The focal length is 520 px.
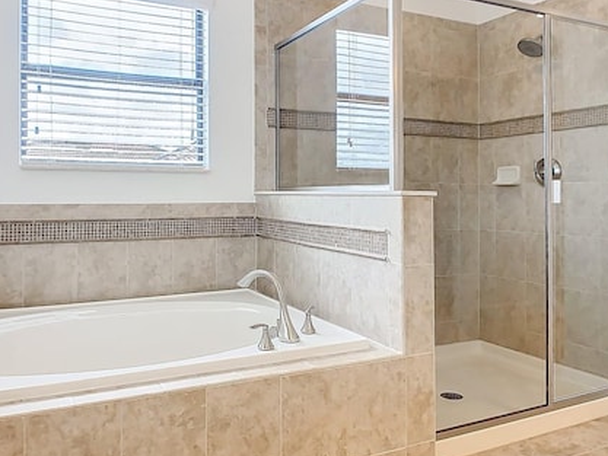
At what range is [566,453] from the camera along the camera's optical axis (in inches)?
94.4

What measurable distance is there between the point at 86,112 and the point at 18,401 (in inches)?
62.4

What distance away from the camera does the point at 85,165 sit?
8.22 ft

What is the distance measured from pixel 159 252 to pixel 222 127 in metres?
0.77

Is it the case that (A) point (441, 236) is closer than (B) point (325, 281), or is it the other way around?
(B) point (325, 281)

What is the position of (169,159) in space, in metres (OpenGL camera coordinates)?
(-0.73, 0.37, -2.74)

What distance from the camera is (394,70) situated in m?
2.11

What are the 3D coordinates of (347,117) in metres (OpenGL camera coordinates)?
(0.20, 0.54, -2.52)

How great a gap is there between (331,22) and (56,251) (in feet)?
5.79

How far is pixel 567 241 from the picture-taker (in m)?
2.88

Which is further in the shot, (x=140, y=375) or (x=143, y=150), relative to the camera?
(x=143, y=150)

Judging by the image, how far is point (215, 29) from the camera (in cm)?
280

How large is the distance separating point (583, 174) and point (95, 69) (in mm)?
2593

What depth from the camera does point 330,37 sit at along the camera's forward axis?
2.60 meters

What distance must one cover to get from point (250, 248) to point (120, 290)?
76cm

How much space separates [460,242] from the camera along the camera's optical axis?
10.5ft

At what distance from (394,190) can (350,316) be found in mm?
563

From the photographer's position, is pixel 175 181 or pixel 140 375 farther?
pixel 175 181

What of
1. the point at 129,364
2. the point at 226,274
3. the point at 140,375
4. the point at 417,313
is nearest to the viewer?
the point at 140,375

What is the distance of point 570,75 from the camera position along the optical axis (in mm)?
2815

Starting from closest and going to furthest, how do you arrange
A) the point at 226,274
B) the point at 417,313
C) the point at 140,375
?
1. the point at 140,375
2. the point at 417,313
3. the point at 226,274

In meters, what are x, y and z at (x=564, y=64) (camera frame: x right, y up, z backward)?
(1.33, 0.84, -2.78)

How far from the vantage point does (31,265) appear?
2.41 metres
